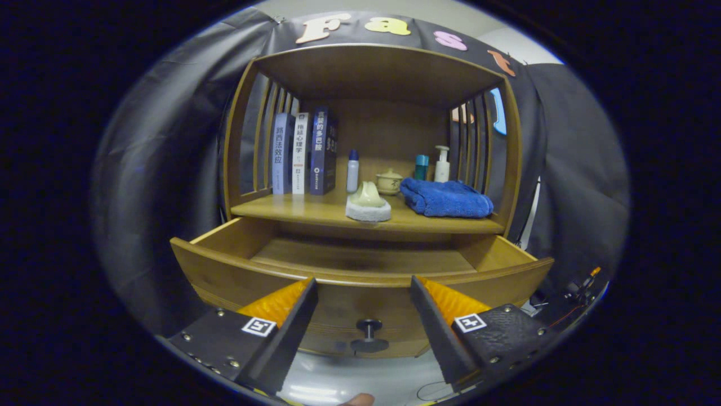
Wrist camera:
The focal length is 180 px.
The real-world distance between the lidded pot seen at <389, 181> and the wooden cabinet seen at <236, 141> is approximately 400 mm.
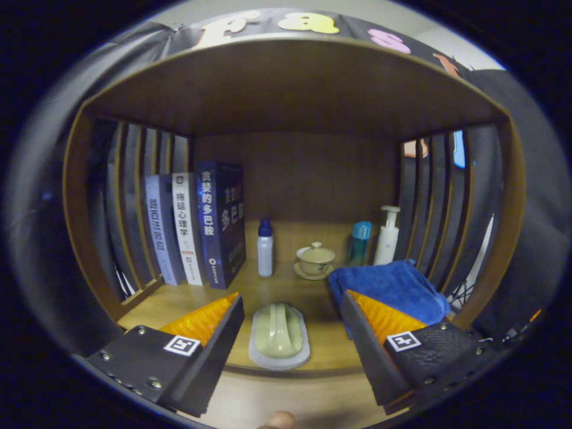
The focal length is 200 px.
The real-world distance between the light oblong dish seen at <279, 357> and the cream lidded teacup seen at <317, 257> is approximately 245 mm.
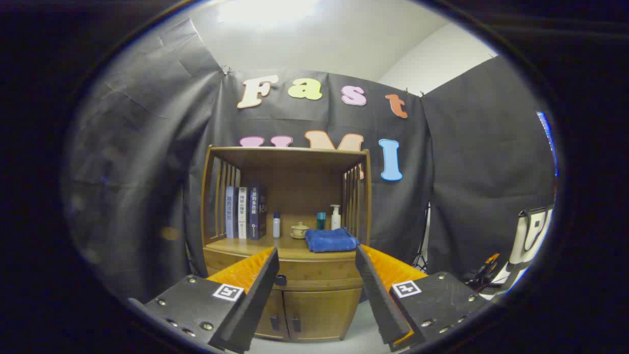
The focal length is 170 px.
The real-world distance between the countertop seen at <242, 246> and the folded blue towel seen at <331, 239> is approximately 322 mm.
